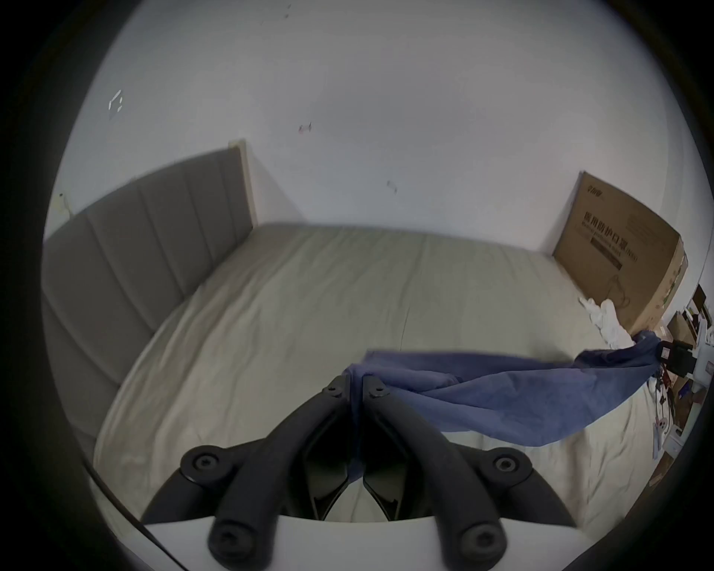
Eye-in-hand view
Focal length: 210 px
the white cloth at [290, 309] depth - 450 mm
